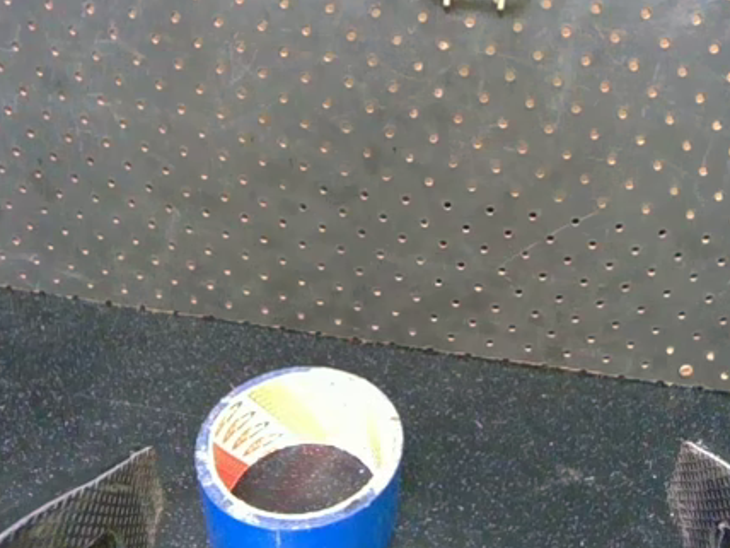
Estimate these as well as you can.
Prompt: Estimate the distance between the camera and the point at (550, 371). Tell me briefly.
Response: About 37.1 centimeters.

Prompt: Now find how far the point at (550, 371) is from the point at (411, 395). Tell me briefly.
Response: Around 10.0 centimeters.

Prompt: Give me the direct distance from the point at (609, 52) to the point at (527, 193). Tell me briefly.
Response: Somewhere around 8.9 centimeters.

